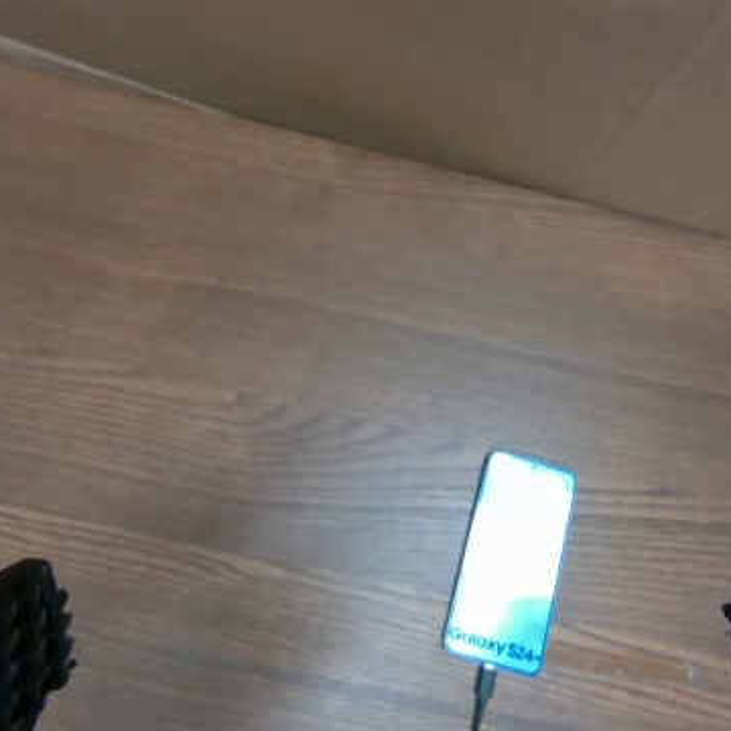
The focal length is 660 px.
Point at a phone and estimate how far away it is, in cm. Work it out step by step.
Position in the image: (512, 561)
Opposite edges: (490, 662), (535, 460)
Apparent span = sqrt((535 - 490)**2 + (662 - 460)**2) = 207 px
Physical span ~ 15.7 cm
Depth = focal length * physical span / apparent span = 660 * 15.7 / 207 = 50.1 cm
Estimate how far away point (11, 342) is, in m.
0.519
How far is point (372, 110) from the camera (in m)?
0.584
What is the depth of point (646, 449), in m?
0.559
